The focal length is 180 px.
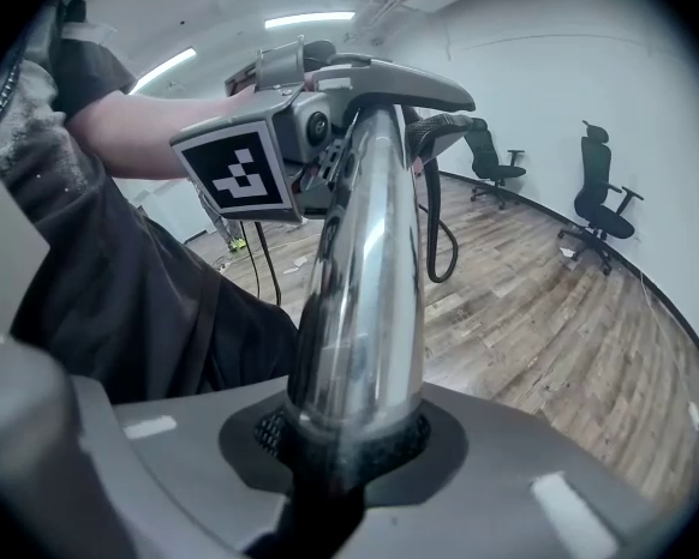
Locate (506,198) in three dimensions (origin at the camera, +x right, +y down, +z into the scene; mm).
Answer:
(2112, -1108, 1886)

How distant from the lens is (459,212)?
179.0cm

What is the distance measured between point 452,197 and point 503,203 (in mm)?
672

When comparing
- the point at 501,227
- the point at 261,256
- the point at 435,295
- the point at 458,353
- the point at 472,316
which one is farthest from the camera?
the point at 261,256

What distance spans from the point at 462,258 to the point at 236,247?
2547mm

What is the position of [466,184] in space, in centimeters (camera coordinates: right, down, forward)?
(189.7, -156.1, 246.3)

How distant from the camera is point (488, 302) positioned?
3.073 feet

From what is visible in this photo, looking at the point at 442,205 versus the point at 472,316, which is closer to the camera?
the point at 472,316

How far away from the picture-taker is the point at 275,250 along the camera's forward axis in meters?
1.993

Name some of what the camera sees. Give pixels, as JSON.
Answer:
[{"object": "wand", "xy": [368, 283]}]

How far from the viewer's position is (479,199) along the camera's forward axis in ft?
6.484

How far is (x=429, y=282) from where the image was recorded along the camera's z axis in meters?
1.165

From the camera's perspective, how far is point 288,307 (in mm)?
1279

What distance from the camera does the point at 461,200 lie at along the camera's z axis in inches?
79.53

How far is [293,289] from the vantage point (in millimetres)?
1415

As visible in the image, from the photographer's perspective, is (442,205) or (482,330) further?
(442,205)

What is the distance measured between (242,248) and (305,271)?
4.137ft

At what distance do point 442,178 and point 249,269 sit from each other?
3.425 meters
